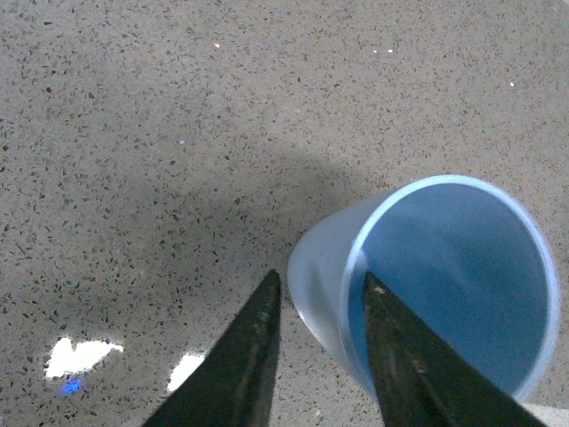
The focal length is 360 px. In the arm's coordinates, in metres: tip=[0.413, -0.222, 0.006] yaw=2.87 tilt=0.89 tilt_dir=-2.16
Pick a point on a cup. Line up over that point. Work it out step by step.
Cup: pixel (457, 248)
Where the gripper would land: (319, 283)
Error right in the image ≈ 0.066 m
Error up in the image ≈ 0.019 m
Image right, in the arm's axes = (cos(yaw), sin(yaw)) = (cos(2.87), sin(2.87)) = (-0.963, 0.268)
Image up, in the arm's axes = (-sin(yaw), cos(yaw)) = (-0.268, -0.963)
Move = error right × image right + error up × image up = 0.066 × (-0.963, 0.268) + 0.019 × (-0.268, -0.963) = (-0.069, -0.001) m
New position = tip + move = (0.413, -0.222) + (-0.069, -0.001) = (0.344, -0.223) m
Distance to move = √((-0.069)² + (-0.001)²) = 0.069 m
Already lined up (within 0.02 m)? 0.069 ≥ 0.02, so no
